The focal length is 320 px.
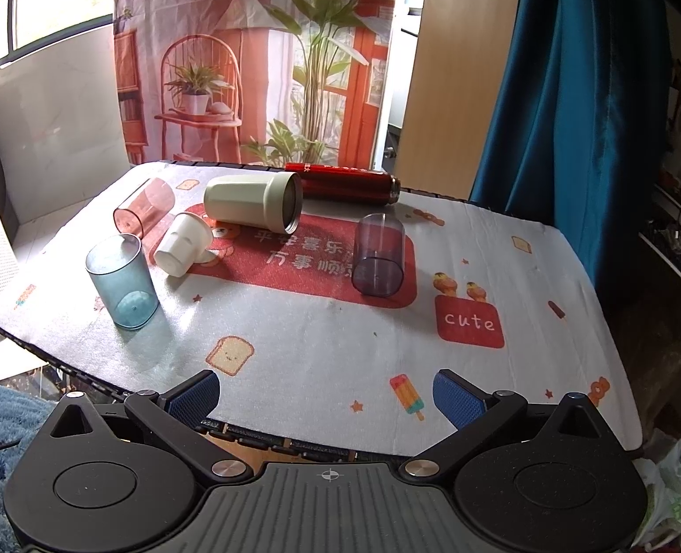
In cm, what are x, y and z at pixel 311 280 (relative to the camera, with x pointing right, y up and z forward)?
(-3.7, -0.6, 41.6)

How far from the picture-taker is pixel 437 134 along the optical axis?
0.801m

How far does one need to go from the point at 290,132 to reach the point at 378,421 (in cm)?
98.8

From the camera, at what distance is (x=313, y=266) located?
43.9cm

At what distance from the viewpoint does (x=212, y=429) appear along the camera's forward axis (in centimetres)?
26.0

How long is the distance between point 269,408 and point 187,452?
0.243m

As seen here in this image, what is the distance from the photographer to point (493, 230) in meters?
0.574

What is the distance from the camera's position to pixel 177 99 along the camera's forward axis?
1.063 meters

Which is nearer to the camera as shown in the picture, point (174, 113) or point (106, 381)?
point (106, 381)

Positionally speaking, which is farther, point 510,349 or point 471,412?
point 510,349

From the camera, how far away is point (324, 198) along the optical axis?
0.563 metres

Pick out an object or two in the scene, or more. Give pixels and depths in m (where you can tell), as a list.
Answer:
- purple clear cup (379,256)
- cream mug (254,202): 0.434 m
- small white cup (184,245): 0.375 m
- red flask (342,183): 0.542 m
- blue curtain (571,119): 0.434 m
- pink clear cup (143,204)

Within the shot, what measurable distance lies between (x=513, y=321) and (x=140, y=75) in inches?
61.13

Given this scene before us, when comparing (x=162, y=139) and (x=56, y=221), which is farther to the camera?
(x=56, y=221)

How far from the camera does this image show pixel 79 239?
429mm

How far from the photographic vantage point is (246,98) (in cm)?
99.4

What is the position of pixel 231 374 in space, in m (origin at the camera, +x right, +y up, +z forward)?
(-0.108, -0.097, 0.305)

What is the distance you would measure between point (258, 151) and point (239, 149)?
0.084m
